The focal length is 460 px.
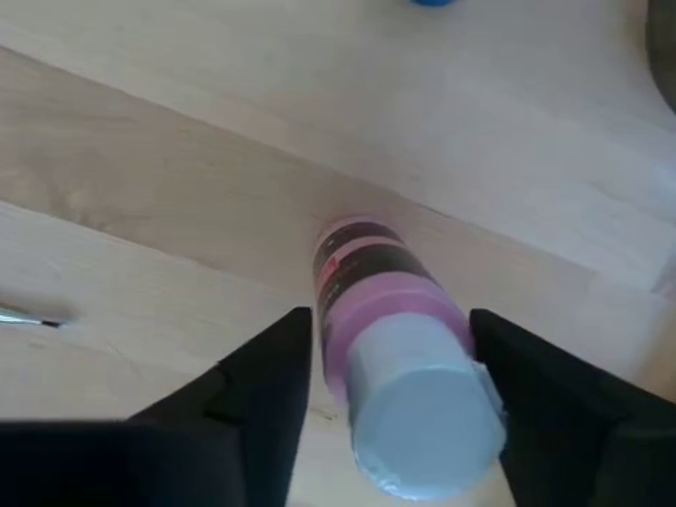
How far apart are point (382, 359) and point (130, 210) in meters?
0.118

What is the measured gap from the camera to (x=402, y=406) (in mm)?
71

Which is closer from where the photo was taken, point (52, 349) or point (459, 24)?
point (459, 24)

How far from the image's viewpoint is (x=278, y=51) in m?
0.146

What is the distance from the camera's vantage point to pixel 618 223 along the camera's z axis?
17.2cm

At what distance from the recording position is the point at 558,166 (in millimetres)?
164

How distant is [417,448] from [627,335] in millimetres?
157

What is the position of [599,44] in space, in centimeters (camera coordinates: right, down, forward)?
(9.0, -7.2, 15.2)

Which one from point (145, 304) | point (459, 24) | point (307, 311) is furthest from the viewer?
point (145, 304)

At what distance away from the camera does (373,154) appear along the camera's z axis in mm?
158

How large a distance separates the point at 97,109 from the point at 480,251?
0.461ft

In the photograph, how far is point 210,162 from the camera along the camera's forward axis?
15.5cm

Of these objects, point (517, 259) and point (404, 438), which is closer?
point (404, 438)

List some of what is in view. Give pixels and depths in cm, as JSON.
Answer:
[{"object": "small pink paint bottle", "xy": [390, 317], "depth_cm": 8.6}]

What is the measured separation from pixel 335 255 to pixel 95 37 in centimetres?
10.1

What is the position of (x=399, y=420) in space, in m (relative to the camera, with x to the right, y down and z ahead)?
(0.010, 0.026, 0.072)

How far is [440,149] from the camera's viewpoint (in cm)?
15.9

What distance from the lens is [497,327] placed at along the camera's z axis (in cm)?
9.2
